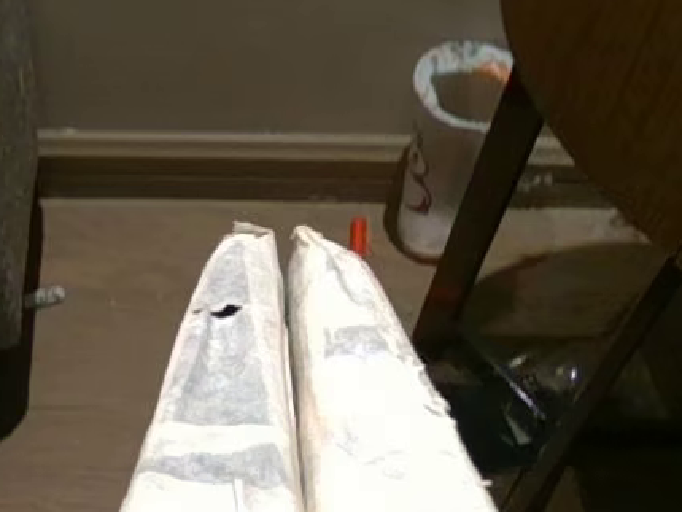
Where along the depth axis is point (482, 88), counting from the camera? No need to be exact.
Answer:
86 centimeters
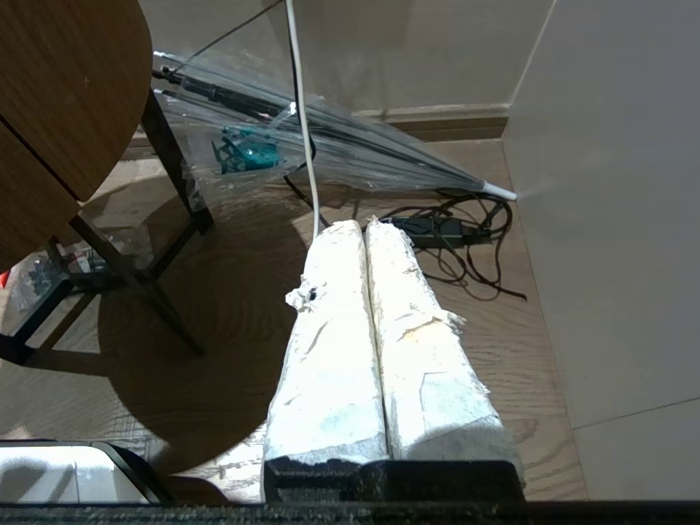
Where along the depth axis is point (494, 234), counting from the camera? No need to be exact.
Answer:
78 centimeters
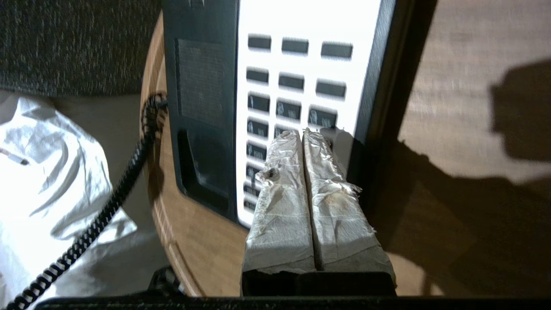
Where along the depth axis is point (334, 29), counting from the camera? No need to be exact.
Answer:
11 centimeters
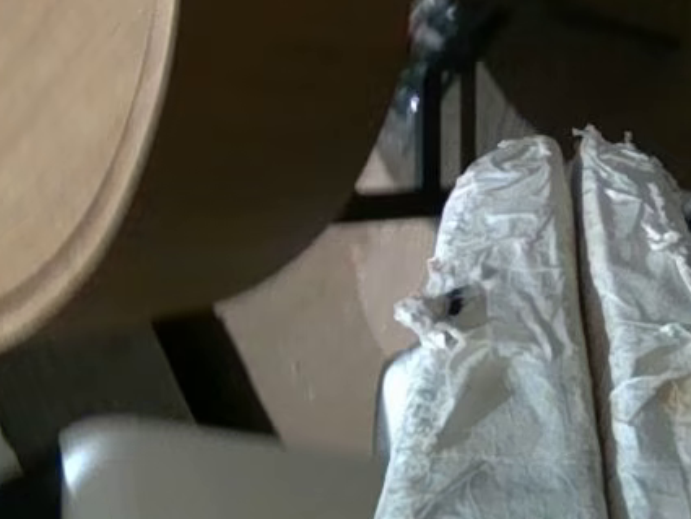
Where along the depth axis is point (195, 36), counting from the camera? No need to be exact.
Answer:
43 centimeters
